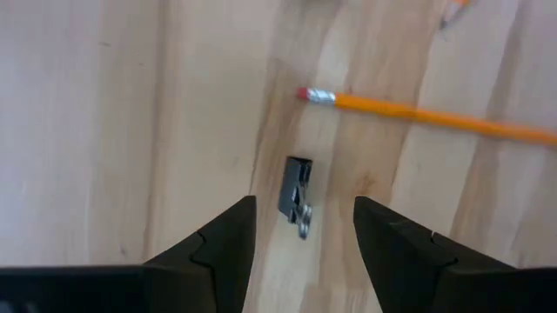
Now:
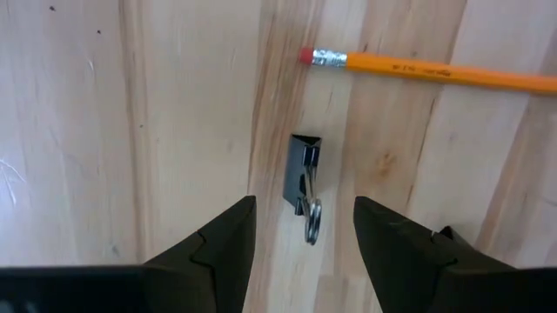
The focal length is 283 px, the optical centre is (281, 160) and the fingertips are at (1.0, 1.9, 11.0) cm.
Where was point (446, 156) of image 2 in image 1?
[414, 182]
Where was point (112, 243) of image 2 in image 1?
[121, 245]
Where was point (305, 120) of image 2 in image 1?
[300, 145]
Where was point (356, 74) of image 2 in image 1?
[342, 111]
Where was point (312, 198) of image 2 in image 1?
[305, 203]
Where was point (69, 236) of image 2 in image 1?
[82, 238]
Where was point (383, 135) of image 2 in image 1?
[363, 161]
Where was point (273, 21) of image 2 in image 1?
[278, 65]
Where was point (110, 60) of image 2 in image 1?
[146, 87]
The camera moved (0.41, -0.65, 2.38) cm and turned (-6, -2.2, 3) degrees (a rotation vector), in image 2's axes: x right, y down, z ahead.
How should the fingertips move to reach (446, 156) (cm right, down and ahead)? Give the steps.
Match in image 1: (414, 182)
Lens distortion: small
Without the rotation = (414, 182) rotated by (6, 2.2, -3) degrees = (428, 145)
Shift in x = 428 - 446 = -18 px
Pixels from centre = 428 - 281 = 147 px
Depth = (focal length · move right - pixels from centre · move ahead) / shift = (283 · 0.41 - 147 · 2.38) / (-18) = (116.03 - 349.86) / (-18) = -233.83 / (-18) = 13.0 cm
Right of the camera = (x - centre x) · depth / focal length = (446 - 281) · 13.0 / 283 = 7.6 cm
Down from the camera = (y - centre y) · depth / focal length = (156 - 160) · 13.0 / 283 = -0.2 cm
From the fingertips = (right, down, depth) - fingertips = (7.6, -0.2, 13.0) - (1.0, 1.9, 11.0) = (6.6, -2.1, 2.0) cm
Between the fingers? no
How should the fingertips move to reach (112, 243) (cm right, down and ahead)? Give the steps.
Match in image 1: (121, 245)
Lens distortion: small
Without the rotation = (121, 245) rotated by (6, 2.2, -3) degrees = (143, 220)
Shift in x = 143 - 112 = 31 px
Pixels from centre = 143 - 281 = -138 px
Depth = (focal length · move right - pixels from centre · move ahead) / shift = (283 · 0.41 - (-138) · 2.38) / 31 = (116.03 - (-328.44)) / 31 = 444.47 / 31 = 14.3 cm
Right of the camera = (x - centre x) · depth / focal length = (112 - 281) · 14.3 / 283 = -8.5 cm
Down from the camera = (y - centre y) · depth / focal length = (243 - 160) · 14.3 / 283 = 4.2 cm
From the fingertips = (right, down, depth) - fingertips = (-8.5, 4.2, 14.3) - (1.0, 1.9, 11.0) = (-9.5, 2.3, 3.3) cm
Between the fingers? no
